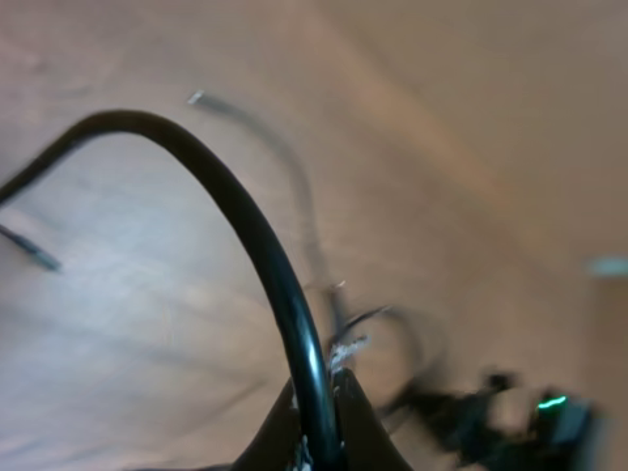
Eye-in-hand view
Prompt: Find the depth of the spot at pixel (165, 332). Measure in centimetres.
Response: Around 41.0 cm.

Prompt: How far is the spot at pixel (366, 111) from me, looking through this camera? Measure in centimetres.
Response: About 58.2 cm from the camera.

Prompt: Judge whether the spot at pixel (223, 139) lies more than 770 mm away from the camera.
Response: No

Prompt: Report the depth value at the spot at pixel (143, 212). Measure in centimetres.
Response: 40.2 cm, roughly.

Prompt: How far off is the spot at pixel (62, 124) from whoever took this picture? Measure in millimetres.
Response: Looks like 366 mm.

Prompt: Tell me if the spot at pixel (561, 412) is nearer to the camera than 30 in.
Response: Yes

